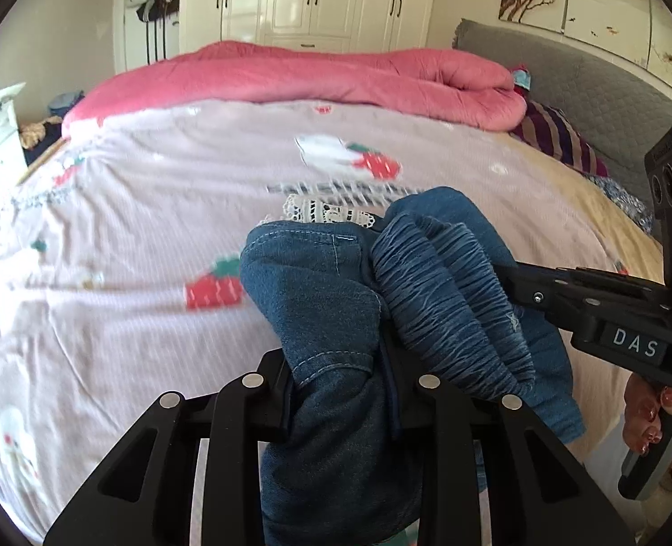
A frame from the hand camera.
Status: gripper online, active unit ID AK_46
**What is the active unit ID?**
AK_46

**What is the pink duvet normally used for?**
Keeping warm in bed

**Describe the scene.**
A black gripper holds a bundle of blue denim over a bed with a pale pink strawberry-print sheet. A pink duvet is bunched across the far side, with white cabinets behind it and a grey headboard on the right. Part of another black device and a person's fingers show at the right edge.

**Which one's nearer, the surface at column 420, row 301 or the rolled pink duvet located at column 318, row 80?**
The surface at column 420, row 301.

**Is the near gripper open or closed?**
Partly open, around denim

